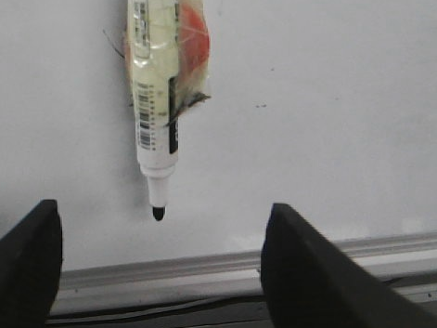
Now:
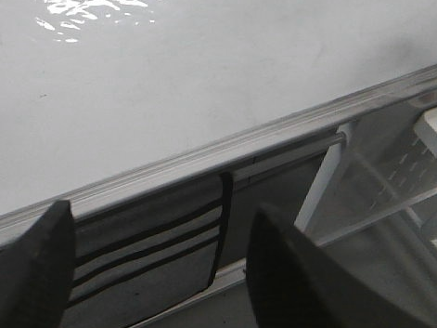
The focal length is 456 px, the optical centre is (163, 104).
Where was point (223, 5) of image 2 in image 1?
out of view
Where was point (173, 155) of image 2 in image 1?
[429, 230]
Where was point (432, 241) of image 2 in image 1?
out of view
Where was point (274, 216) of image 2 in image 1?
on the gripper
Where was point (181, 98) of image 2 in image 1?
out of view
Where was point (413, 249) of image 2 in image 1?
out of view
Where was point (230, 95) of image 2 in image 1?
out of view
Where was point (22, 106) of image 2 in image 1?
[223, 117]
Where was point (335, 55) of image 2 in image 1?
out of view
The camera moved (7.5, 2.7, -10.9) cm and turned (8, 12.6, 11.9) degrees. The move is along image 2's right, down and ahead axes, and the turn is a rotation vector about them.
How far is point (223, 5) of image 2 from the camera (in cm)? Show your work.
Same point in image 1: out of view, so can't triangulate
Depth by eye ≈ 31.3 cm
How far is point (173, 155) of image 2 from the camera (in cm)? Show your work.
Same point in image 1: (429, 230)
Lens distortion: small
Without the rotation = (429, 230) rotated by (-8, -12.6, -11.9) degrees = (340, 239)
Parallax in x = 340 - 173 = 167 px
Pixels from centre = 340 - 163 = 177 px
Depth = (focal length · move right - pixels from centre · move ahead) / parallax = (456 · 7.5 - 177 · (-10.9)) / 167 = (3420 - (-1929.3)) / 167 = 5349.3 / 167 = 32.0 cm
